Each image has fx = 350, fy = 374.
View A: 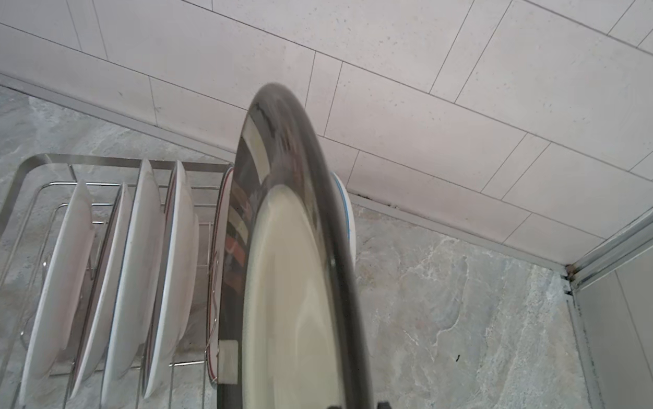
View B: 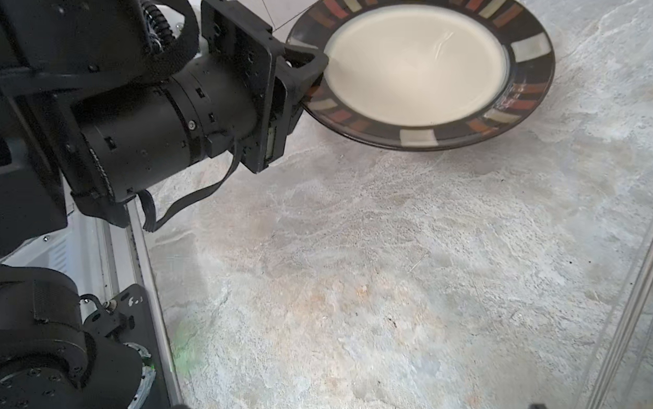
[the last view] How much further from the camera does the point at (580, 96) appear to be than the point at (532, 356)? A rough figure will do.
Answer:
Approximately 10 cm.
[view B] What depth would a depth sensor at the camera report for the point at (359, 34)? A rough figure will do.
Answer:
That's 35 cm.
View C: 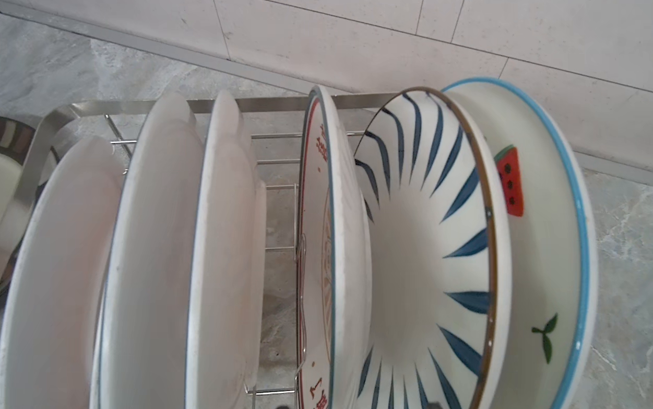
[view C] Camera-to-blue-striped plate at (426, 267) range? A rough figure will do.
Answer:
The depth is 18 cm.
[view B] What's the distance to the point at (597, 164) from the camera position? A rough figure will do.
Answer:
It's 30 cm away.
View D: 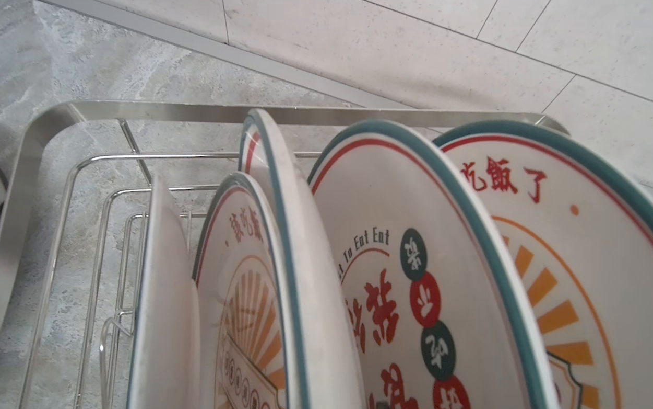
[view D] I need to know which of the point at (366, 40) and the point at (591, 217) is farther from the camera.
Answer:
The point at (366, 40).
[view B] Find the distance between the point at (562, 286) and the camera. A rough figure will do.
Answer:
Maybe 25 cm.
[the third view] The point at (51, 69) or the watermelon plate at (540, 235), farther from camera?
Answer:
Farther: the point at (51, 69)
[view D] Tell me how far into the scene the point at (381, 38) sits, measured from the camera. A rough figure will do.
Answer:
Estimated at 34 cm.
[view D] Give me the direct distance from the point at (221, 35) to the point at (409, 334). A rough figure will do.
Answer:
The distance is about 37 cm.
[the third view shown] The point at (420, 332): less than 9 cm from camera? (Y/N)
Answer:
N
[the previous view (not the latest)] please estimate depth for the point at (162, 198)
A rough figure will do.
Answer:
It's 14 cm away.
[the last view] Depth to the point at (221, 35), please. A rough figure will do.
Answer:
The camera is 39 cm from the point at (221, 35).
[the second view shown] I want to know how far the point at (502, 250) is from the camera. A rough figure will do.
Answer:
It's roughly 28 cm from the lens.
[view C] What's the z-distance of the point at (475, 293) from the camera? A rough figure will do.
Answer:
Approximately 14 cm.
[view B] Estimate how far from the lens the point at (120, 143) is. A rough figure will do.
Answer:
Looks like 20 cm.
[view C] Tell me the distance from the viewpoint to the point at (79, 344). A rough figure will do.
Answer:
Around 17 cm.
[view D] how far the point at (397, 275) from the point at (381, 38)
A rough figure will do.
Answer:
It's about 28 cm.
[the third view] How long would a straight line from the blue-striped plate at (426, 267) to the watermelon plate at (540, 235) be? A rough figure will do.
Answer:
I'd say 6 cm.
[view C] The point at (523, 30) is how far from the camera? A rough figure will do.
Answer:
Looks like 33 cm.
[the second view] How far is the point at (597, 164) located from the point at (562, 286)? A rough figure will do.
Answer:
It comes to 12 cm.
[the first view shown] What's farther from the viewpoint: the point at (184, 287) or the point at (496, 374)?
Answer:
That's the point at (496, 374).
